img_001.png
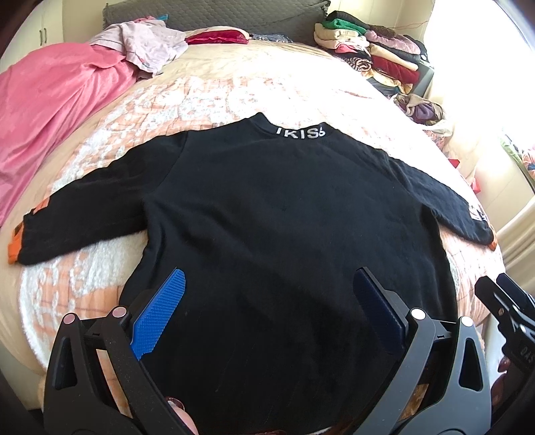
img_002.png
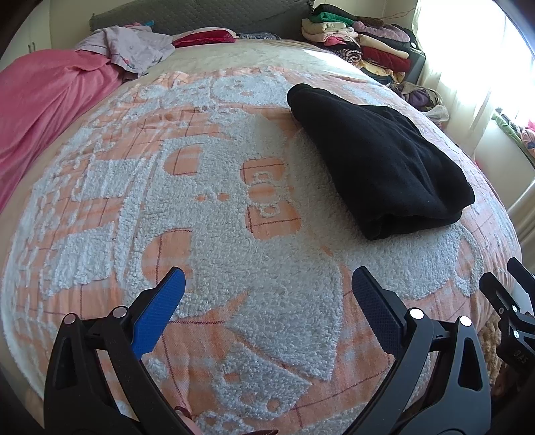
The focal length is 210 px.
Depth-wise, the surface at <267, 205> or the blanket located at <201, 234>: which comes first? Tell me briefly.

I'd say the blanket located at <201, 234>.

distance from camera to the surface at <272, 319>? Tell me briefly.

Its depth is about 127 millimeters.

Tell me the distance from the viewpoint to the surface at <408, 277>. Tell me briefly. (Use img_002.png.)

It's about 151 millimeters away.

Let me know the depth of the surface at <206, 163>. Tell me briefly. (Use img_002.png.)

Roughly 222 millimeters.

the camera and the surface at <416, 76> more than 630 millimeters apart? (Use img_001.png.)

yes

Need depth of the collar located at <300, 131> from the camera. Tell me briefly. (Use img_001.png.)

Its depth is about 335 millimeters.

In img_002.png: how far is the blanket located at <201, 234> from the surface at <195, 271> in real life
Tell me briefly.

Roughly 34 millimeters in a straight line.

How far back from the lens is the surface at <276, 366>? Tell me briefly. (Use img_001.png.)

Roughly 143 millimeters from the viewpoint.

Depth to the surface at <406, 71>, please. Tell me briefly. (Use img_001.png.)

Depth: 1132 millimeters.

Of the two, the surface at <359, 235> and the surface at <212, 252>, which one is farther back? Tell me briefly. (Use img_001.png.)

The surface at <359, 235> is the farther one.

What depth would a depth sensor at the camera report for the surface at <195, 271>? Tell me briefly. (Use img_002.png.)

The depth is 143 millimeters.

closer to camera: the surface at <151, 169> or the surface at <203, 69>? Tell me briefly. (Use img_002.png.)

That's the surface at <151, 169>.

